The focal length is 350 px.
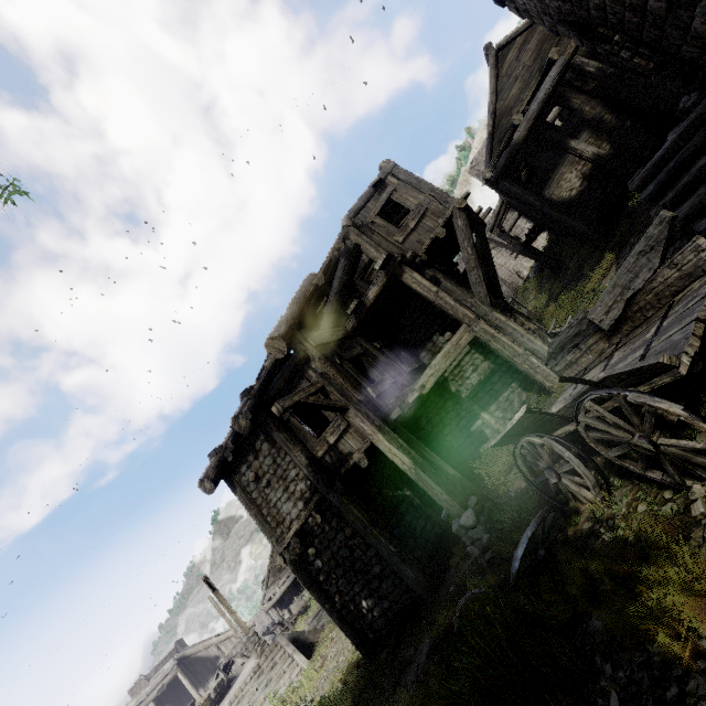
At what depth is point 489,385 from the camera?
36.6 feet

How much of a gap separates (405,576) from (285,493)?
3573 mm

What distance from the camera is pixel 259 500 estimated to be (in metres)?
9.89

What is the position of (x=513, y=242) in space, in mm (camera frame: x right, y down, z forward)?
(11779, -8136, 25906)

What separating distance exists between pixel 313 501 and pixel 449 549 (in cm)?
337

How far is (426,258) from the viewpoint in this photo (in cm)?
1143

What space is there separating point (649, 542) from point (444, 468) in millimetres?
4432

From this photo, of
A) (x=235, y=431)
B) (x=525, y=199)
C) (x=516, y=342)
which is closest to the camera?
(x=235, y=431)

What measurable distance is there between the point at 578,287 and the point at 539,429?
36.6 feet

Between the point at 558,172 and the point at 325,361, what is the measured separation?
1497cm

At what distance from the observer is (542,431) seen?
15.8 ft

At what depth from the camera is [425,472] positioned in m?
6.20

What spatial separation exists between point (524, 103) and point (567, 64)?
277 cm

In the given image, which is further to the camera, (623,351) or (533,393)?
(533,393)

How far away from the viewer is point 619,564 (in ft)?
10.2

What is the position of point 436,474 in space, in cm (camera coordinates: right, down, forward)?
(149, 218, 630)

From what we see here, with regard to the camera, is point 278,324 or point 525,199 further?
point 525,199

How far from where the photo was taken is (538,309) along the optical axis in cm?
2112

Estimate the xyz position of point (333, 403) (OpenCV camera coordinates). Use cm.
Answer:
(-36, 93, 656)

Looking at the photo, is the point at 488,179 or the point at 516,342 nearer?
the point at 516,342

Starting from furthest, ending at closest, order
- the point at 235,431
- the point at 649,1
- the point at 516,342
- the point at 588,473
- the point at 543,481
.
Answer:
the point at 516,342 → the point at 235,431 → the point at 649,1 → the point at 543,481 → the point at 588,473

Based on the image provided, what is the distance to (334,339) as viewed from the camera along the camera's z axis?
9609mm

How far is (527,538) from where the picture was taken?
4.18m
